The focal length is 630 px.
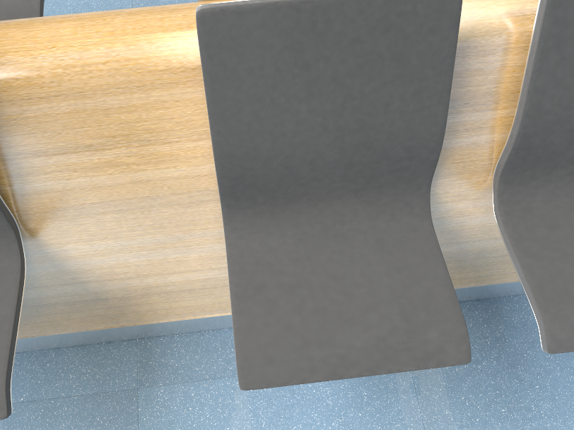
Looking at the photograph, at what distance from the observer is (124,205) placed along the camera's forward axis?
1.44m

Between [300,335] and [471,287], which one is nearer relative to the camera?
[300,335]

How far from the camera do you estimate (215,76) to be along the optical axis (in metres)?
1.20

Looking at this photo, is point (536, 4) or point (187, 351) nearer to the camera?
point (536, 4)

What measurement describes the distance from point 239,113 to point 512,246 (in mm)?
700

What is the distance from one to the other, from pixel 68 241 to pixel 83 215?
94 millimetres

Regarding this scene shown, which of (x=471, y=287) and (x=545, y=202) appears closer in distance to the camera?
(x=545, y=202)

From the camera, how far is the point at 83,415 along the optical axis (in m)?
1.63

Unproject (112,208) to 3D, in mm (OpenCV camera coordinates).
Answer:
(-406, -15, 1444)

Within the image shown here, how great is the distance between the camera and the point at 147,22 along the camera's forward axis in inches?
49.4

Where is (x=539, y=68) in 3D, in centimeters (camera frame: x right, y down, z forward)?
(50, -29, 127)

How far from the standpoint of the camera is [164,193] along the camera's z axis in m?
1.44

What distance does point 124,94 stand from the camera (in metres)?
1.27

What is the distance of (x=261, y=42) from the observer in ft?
3.83

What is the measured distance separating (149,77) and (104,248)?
1.57ft

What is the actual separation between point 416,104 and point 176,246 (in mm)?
666

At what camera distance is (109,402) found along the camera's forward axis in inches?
64.7

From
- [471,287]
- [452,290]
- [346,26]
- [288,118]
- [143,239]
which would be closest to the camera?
[346,26]

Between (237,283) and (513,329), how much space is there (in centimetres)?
84

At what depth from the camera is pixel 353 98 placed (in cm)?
126

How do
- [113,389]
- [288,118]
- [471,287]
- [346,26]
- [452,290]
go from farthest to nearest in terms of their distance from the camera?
[471,287]
[113,389]
[452,290]
[288,118]
[346,26]

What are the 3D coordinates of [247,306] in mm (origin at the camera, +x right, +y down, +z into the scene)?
(-87, 199, 1362)

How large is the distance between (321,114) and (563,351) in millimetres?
714
